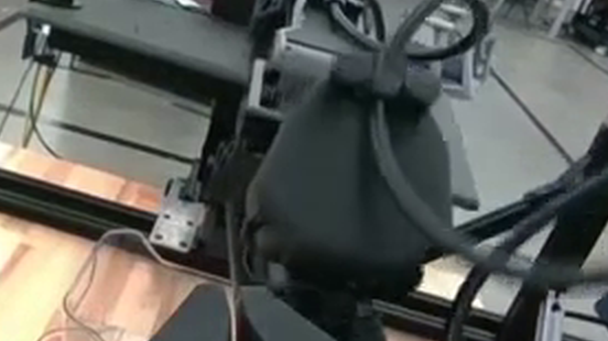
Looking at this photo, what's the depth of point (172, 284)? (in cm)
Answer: Approximately 68.4 centimeters.
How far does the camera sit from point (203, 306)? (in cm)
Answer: Approximately 9.6 centimeters.
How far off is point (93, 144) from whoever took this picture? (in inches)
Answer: Approximately 99.4 inches.
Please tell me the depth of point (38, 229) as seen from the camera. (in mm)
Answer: Approximately 693 millimeters.
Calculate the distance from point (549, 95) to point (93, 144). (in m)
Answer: Approximately 2.431 meters.
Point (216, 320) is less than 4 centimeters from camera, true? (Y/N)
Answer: N.
